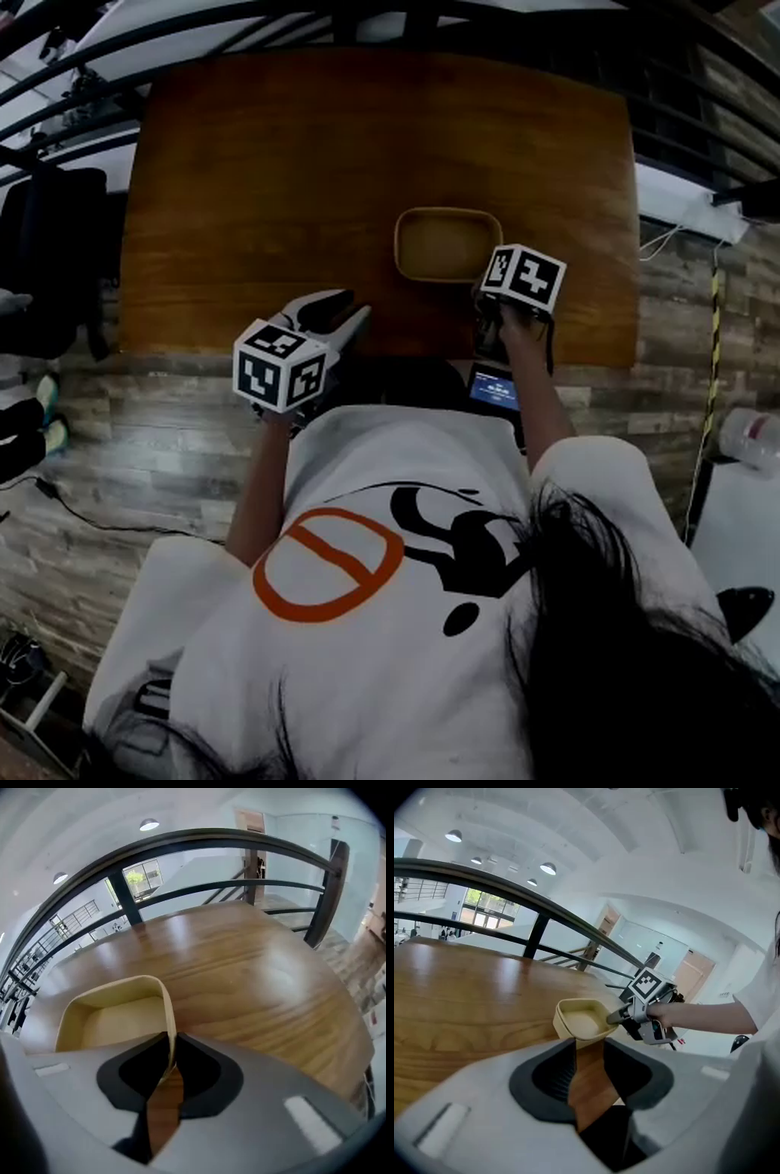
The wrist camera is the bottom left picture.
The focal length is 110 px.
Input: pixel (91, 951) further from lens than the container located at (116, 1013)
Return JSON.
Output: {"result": true}
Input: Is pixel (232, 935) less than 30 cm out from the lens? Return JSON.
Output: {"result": true}
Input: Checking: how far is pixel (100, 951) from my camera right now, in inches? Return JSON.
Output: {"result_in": 12}
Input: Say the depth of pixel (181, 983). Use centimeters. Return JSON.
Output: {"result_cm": 19}
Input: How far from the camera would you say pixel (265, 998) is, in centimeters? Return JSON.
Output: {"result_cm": 16}
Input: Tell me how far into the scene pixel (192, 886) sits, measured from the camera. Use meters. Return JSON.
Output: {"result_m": 0.39}
